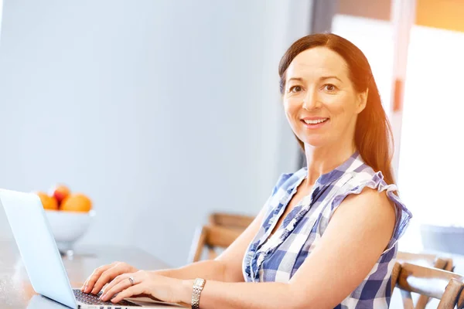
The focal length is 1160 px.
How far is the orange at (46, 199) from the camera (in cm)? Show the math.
Opposite edges: (36, 192), (57, 210)
Physical size ≈ 6.4 cm
Size in pixels = sqrt((57 - 36)^2 + (210 - 192)^2) = 28 px
Depth = focal length * physical size / size in pixels = 1160 * 6.4 / 28 = 265.1 cm
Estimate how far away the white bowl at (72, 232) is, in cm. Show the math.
Opposite edges: (45, 214), (95, 214)
Physical size ≈ 11.5 cm
Size in pixels = 95 - 45 = 50 px
Depth = focal length * physical size / size in pixels = 1160 * 11.5 / 50 = 266.8 cm
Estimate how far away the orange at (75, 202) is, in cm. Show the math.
Opposite edges: (59, 204), (92, 207)
Physical size ≈ 7.7 cm
Size in pixels = sqrt((92 - 59)^2 + (207 - 204)^2) = 33 px
Depth = focal length * physical size / size in pixels = 1160 * 7.7 / 33 = 270.7 cm
